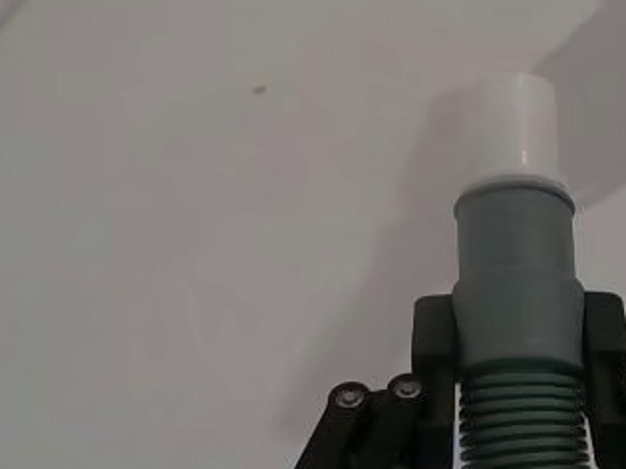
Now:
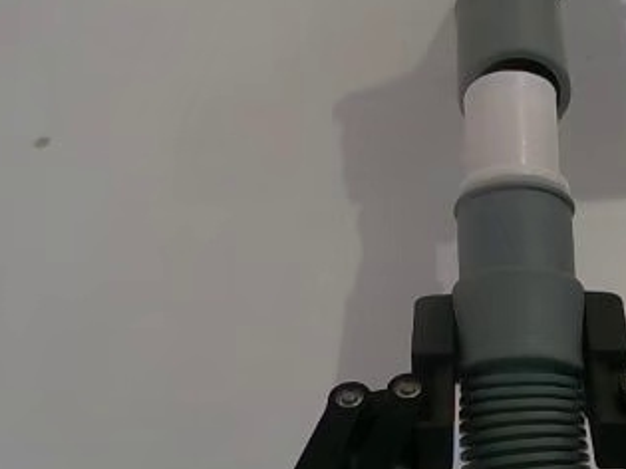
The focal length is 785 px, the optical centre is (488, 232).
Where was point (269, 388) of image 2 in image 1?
hidden
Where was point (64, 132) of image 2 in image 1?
[280, 86]
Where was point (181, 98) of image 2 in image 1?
[380, 65]
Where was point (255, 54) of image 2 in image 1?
[445, 32]
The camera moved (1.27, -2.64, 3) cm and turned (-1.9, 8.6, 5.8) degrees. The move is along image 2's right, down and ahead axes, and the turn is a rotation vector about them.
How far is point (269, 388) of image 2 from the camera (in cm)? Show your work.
In image 1: hidden, so can't triangulate
Estimated depth ~ 24.5 cm
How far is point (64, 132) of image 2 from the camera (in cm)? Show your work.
In image 1: (280, 86)
Lens distortion: small
With the camera's turn undone = (280, 86) rotated by (1.9, -8.6, -5.8) degrees = (130, 79)
Parallax in x = 130 - 64 = 66 px
Pixels from centre = 130 - 488 = -358 px
Depth = (focal length * move right - pixels from centre * move ahead) / parallax = (785 * 1.27 - (-358) * 3) / 66 = (996.95 - (-1074)) / 66 = 2070.95 / 66 = 31.4 cm
